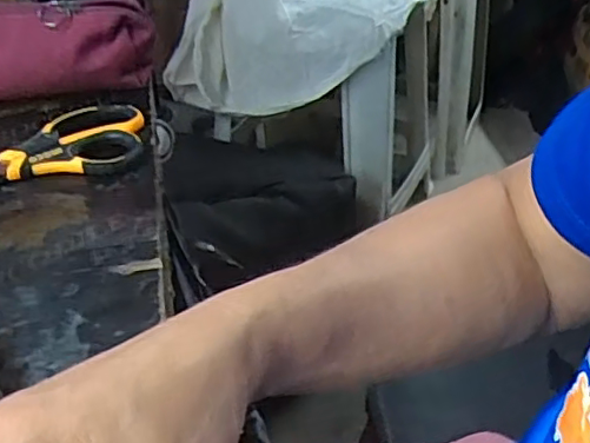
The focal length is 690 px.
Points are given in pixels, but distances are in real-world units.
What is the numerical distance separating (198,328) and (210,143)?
1.020 meters

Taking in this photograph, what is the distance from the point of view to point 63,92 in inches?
23.25

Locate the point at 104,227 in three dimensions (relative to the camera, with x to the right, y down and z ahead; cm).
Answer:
(-12.6, 0.4, 47.7)

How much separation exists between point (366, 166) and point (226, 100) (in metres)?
0.290

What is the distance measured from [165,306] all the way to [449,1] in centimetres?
111.5

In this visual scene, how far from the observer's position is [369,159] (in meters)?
1.268

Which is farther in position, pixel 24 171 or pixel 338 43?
pixel 338 43

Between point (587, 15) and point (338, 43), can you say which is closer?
point (338, 43)

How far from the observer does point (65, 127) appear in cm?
54.5

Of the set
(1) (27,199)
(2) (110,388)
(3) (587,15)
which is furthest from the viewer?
(3) (587,15)

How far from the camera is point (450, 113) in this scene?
1.585m

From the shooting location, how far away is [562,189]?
0.303 metres

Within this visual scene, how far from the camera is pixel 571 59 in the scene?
1757mm

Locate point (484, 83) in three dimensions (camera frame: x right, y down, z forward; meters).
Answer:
(0.466, -0.340, 1.662)

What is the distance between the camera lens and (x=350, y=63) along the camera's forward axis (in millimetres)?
1105

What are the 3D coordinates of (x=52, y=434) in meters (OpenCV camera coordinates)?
(-0.070, 0.062, 0.209)

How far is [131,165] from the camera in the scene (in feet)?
1.723

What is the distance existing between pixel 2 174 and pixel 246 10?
681 millimetres

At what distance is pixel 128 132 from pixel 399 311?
1.048 feet

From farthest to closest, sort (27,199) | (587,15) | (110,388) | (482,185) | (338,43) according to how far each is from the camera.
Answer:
1. (587,15)
2. (338,43)
3. (27,199)
4. (482,185)
5. (110,388)

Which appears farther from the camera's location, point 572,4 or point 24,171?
point 572,4

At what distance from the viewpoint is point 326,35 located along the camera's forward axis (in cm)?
108.6

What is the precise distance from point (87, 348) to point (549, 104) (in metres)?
1.658
